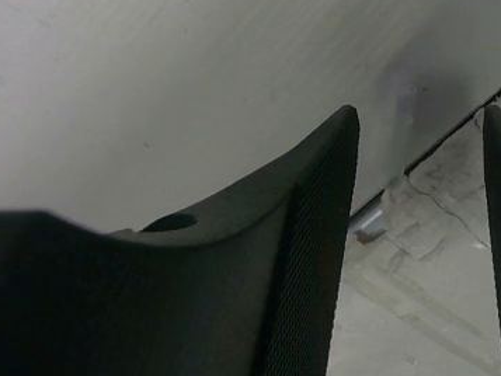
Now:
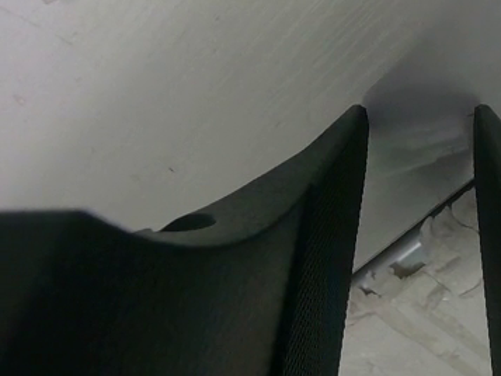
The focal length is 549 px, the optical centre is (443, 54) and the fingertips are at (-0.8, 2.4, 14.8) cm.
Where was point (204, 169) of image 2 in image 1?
[177, 143]
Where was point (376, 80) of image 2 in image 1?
[335, 59]
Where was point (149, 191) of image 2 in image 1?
[127, 167]
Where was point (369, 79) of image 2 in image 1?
[328, 57]
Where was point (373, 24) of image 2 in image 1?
[331, 5]
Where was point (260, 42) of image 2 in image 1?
[227, 22]
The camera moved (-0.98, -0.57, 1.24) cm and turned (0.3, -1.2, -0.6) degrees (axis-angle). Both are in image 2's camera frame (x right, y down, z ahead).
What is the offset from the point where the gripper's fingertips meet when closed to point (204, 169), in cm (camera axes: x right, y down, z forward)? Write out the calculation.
In image 1: (177, 143)
Lens distortion: small
With the camera's turn undone = (177, 143) rotated by (-0.3, 1.2, 0.6) degrees = (190, 142)
Parallax in y = 142 - 169 = -27 px
Pixels from centre = 142 - 54 = 88 px
Depth = (focal length · move down - pixels from centre · move ahead) / parallax = (549 · (-0.57) - 88 · 1.24) / (-27) = (-312.93 - 109.12) / (-27) = -422.05 / (-27) = 15.6 cm
Right of the camera = (x - centre x) · depth / focal length = (204 - 443) · 15.6 / 549 = -6.8 cm
Down from the camera = (y - centre y) · depth / focal length = (169 - 54) · 15.6 / 549 = 3.3 cm
From the fingertips = (right, down, depth) - fingertips = (-6.8, 3.3, 15.6) - (-0.8, 2.4, 14.8) = (-6.0, 0.9, 0.8) cm
Between the fingers? no
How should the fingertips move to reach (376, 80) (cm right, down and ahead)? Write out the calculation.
In image 1: (335, 59)
Lens distortion: small
With the camera's turn undone = (335, 59) rotated by (-0.3, 1.2, 0.6) degrees = (347, 61)
Parallax in x = 347 - 376 = -29 px
Pixels from centre = 347 - 443 = -96 px
Depth = (focal length · move right - pixels from centre · move ahead) / parallax = (549 · (-0.98) - (-96) · 1.24) / (-29) = (-538.02 - (-119.04)) / (-29) = -418.98 / (-29) = 14.4 cm
Right of the camera = (x - centre x) · depth / focal length = (376 - 443) · 14.4 / 549 = -1.8 cm
Down from the camera = (y - centre y) · depth / focal length = (80 - 54) · 14.4 / 549 = 0.7 cm
From the fingertips = (right, down, depth) - fingertips = (-1.8, 0.7, 14.4) - (-0.8, 2.4, 14.8) = (-1.0, -1.7, -0.4) cm
Between the fingers? maybe
